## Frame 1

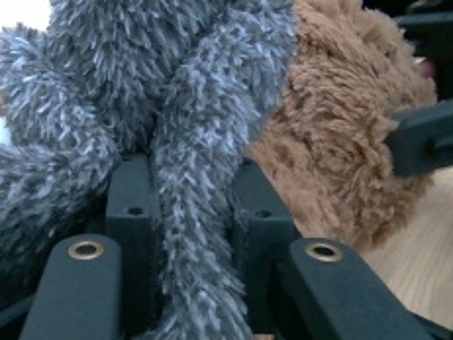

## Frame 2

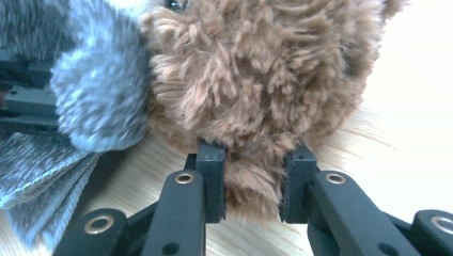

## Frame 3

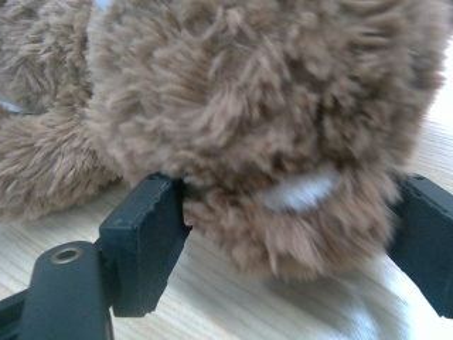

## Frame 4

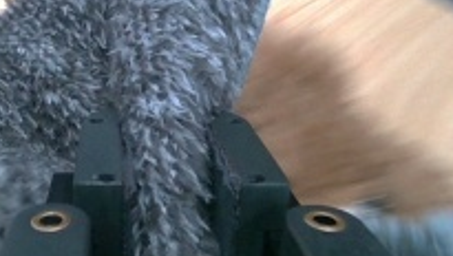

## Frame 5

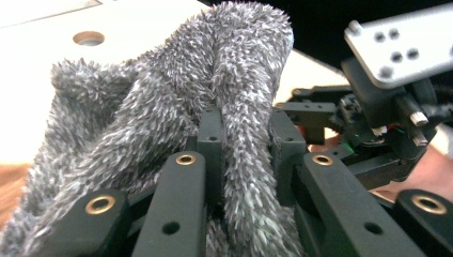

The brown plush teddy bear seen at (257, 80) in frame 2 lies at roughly 8 centimeters from the camera.
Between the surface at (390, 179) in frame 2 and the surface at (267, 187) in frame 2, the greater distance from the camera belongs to the surface at (390, 179) in frame 2.
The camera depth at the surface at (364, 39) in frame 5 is 13 centimeters.
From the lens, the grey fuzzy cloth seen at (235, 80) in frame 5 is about 10 centimeters away.
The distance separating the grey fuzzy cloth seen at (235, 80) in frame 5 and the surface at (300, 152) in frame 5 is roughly 4 centimeters.
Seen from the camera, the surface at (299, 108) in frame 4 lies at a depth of 29 centimeters.
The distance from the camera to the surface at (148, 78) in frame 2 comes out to 9 centimeters.
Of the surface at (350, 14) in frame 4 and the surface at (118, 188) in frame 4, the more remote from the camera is the surface at (350, 14) in frame 4.
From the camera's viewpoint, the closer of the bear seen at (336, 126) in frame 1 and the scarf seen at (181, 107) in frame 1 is the scarf.
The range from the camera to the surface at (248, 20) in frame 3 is 7 centimeters.
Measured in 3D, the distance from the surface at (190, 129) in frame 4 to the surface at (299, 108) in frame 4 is 20 centimeters.
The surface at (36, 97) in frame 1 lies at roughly 10 centimeters from the camera.
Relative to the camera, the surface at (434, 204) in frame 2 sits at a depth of 9 centimeters.
